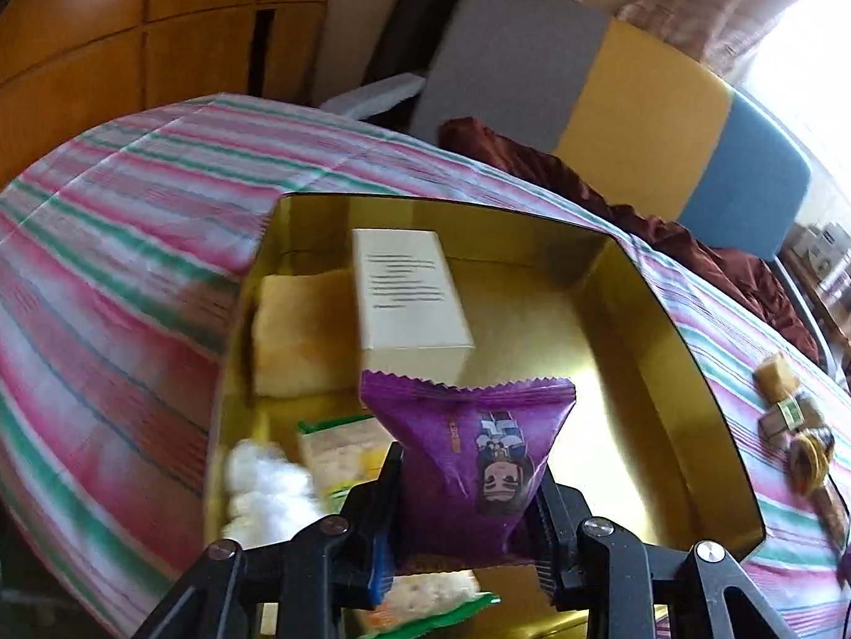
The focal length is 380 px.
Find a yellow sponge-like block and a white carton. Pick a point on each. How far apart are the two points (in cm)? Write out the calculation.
Yellow sponge-like block: at (305, 341), depth ≈ 17.5 cm
White carton: at (405, 298), depth ≈ 18.7 cm
Offset in the image plane ≈ 5.3 cm
Depth offset = 18.7 − 17.5 = 1.2 cm
Straight-line distance = √(offset in the image plane² + depth offset²) = √(5.3² + 1.2²) = 5.4 cm
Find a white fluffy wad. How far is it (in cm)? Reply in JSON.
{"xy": [262, 490], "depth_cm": 12.4}
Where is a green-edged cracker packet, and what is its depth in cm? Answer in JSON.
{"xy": [417, 602], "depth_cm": 12.7}
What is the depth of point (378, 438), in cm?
16.9
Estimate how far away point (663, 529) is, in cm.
20.2
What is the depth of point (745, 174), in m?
0.744
